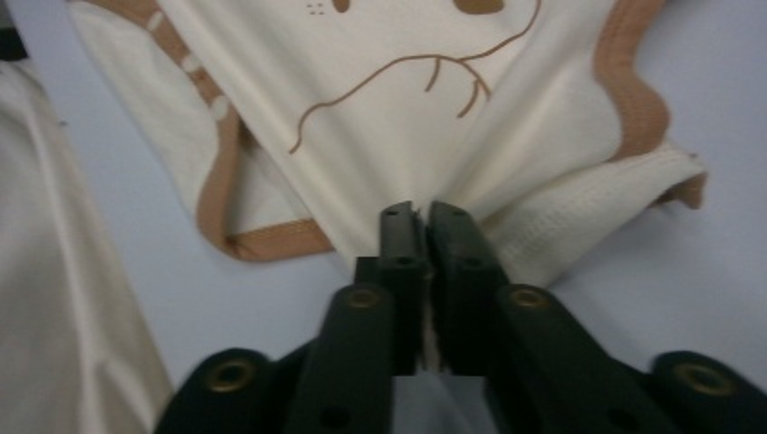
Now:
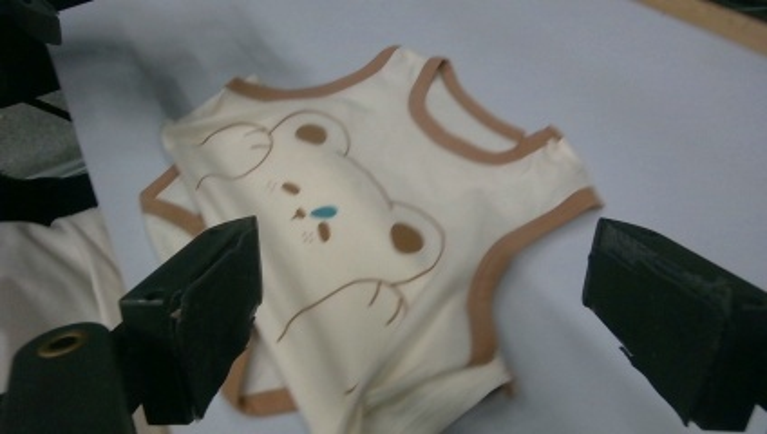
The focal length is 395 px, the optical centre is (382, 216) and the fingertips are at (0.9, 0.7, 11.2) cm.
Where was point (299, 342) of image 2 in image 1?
[323, 152]
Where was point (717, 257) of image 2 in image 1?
out of view
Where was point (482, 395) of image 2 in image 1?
[654, 194]
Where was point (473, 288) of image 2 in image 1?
[601, 49]
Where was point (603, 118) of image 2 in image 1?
out of view
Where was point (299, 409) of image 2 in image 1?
[329, 246]
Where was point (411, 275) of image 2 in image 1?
[491, 45]
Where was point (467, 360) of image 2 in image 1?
[615, 149]
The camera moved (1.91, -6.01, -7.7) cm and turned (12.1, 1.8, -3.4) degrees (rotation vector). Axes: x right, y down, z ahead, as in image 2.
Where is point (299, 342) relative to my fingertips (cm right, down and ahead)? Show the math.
Same point in image 1: (323, 152)
Lens distortion: small
With the camera's turn undone = (323, 152) rotated by (-12.1, -1.8, 3.4) degrees = (312, 232)
Disparity in y = 232 - 342 = -110 px
Pixels from centre = 232 - 216 = 16 px
Depth = (focal length · move down - pixels from centre · move ahead) / disparity = (395 · (-6.01) - 16 · (-7.7)) / (-110) = (-2373.95 - (-123.2)) / (-110) = -2250.75 / (-110) = 20.5 cm
Right of the camera = (x - centre x) · depth / focal length = (299 - 382) · 20.5 / 395 = -4.3 cm
Down from the camera = (y - centre y) · depth / focal length = (342 - 216) · 20.5 / 395 = 6.5 cm
Offset = (right, down, depth) - fingertips = (-4.3, 6.5, 20.5) - (0.9, 0.7, 11.2) = (-5.2, 5.8, 9.3) cm
If I closed now, would that point be between the fingertips? no
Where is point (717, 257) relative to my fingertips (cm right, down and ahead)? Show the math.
Same point in image 1: out of view, so can't triangulate
Depth by eye ≈ 21.9 cm
Right of the camera ≈ 18.8 cm
Down from the camera ≈ 2.3 cm
Offset = (right, down, depth) - fingertips = (18.8, 2.3, 21.9) - (0.9, 0.7, 11.2) = (17.9, 1.6, 10.7) cm
If I closed now, would that point be between the fingertips? no
